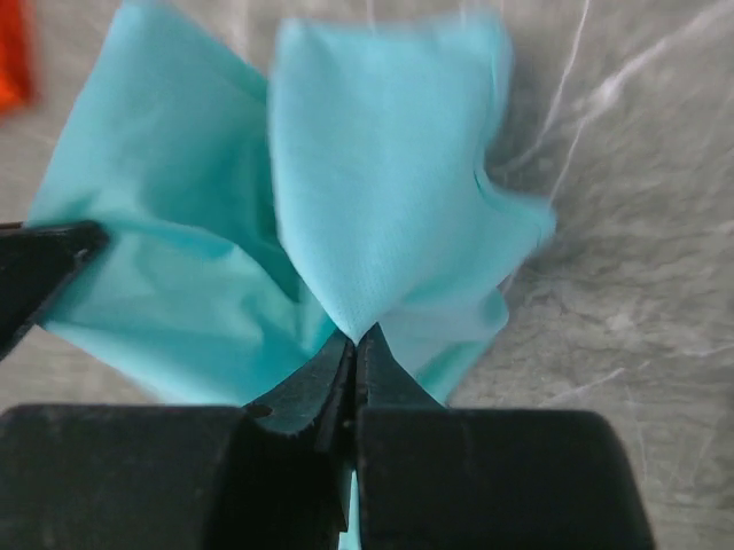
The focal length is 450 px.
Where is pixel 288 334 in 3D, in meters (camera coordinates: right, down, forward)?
(-0.045, 0.031, 0.232)

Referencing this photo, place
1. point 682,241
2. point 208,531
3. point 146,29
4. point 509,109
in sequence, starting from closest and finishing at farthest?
point 208,531 < point 146,29 < point 682,241 < point 509,109

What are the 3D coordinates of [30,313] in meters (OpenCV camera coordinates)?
(-0.156, 0.018, 0.201)

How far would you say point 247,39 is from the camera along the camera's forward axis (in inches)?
13.62

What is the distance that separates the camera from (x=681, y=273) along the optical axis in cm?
26.0

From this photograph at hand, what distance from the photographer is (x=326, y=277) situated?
0.148m

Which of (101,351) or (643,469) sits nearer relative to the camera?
(101,351)

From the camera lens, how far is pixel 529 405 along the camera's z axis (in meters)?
0.289

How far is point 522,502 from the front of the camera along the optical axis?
0.030 metres

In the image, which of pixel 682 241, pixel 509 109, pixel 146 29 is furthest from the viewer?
pixel 509 109

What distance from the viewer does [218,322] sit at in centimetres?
22.7

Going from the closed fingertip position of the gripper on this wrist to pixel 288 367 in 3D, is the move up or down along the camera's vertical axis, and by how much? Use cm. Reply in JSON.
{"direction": "down", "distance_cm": 2.8}

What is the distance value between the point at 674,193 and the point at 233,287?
254mm

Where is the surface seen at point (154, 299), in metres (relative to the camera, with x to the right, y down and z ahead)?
(-0.110, 0.013, 0.223)

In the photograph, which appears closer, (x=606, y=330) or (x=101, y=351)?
(x=101, y=351)

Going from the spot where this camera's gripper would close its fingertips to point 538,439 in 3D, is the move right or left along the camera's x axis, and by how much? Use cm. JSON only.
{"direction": "right", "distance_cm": 1.7}

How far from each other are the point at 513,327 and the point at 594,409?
0.228ft

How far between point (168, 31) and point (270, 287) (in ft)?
0.421

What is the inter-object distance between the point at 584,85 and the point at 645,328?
0.496 ft

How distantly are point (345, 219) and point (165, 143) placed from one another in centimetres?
11.4

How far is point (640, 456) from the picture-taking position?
0.269 metres

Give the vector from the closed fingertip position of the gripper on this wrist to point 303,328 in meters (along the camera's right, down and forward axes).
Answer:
(-0.032, 0.010, 0.084)

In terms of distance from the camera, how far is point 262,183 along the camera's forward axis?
0.250 meters

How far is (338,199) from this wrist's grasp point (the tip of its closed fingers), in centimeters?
5.3

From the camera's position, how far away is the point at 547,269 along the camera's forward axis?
11.14 inches

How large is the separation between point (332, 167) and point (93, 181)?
4.61 inches

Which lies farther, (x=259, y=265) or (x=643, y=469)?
(x=643, y=469)
